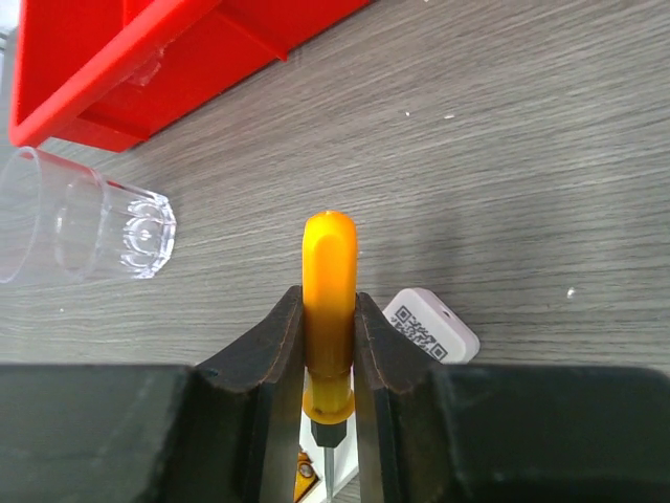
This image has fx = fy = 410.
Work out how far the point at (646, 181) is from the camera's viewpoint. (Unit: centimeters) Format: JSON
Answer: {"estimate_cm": 13.8}
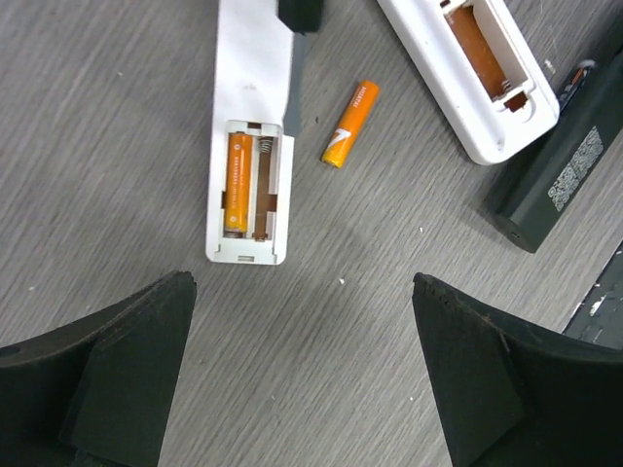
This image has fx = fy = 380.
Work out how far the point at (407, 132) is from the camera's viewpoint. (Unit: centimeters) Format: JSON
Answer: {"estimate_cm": 19.3}
